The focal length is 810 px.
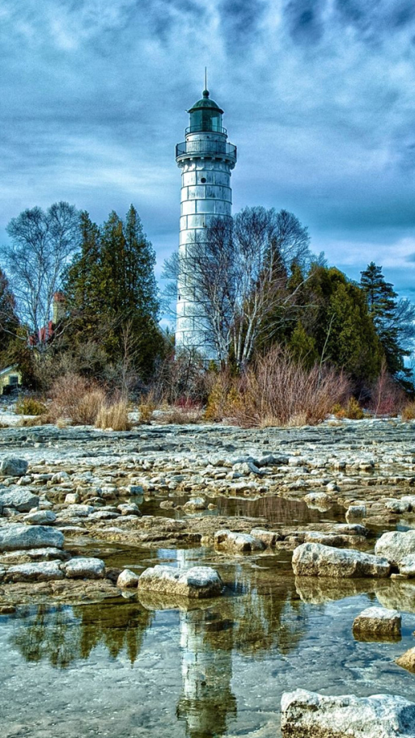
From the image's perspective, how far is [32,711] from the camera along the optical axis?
189 centimetres

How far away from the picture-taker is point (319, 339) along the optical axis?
29953 mm

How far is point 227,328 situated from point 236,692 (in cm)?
2644

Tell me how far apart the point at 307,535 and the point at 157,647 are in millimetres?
1843

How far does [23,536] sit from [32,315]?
29423mm

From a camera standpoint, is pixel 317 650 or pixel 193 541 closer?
pixel 317 650

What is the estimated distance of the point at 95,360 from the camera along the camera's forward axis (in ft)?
95.0

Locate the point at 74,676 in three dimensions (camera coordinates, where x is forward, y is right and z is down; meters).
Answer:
(2.15, -0.36, 0.83)

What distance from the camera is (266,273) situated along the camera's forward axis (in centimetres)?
2814

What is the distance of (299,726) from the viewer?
1.63 m

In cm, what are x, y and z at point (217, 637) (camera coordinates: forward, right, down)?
(250, 3, 84)

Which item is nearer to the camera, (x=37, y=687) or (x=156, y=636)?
(x=37, y=687)

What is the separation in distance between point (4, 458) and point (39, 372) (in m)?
20.5

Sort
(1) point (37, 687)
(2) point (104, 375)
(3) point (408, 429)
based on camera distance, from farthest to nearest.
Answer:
(2) point (104, 375)
(3) point (408, 429)
(1) point (37, 687)

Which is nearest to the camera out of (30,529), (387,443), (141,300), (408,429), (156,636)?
(156,636)

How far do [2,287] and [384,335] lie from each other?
1721 cm

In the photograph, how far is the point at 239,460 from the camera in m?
8.12

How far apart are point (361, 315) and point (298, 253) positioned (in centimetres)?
364

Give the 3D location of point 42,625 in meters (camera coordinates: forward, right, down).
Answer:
(2.65, -0.55, 0.85)

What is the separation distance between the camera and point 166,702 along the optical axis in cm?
194

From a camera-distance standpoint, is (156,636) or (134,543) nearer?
(156,636)

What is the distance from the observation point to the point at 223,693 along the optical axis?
200cm

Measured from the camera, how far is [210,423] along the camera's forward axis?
56.5ft
